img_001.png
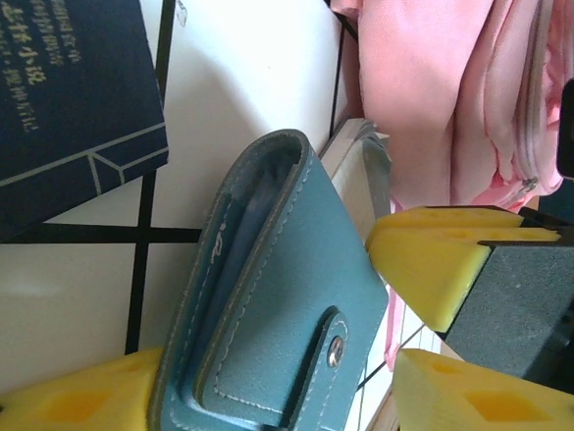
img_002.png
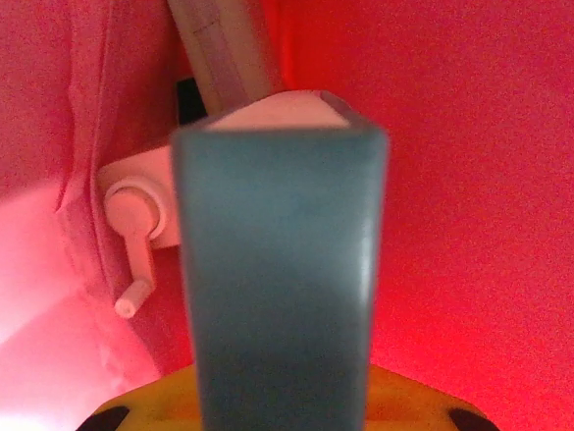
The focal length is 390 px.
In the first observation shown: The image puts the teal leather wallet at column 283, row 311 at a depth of 94 mm.
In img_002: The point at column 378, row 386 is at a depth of 71 mm.
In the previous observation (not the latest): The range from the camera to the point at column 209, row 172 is 111 mm.
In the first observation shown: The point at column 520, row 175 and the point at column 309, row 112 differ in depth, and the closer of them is the point at column 309, row 112.
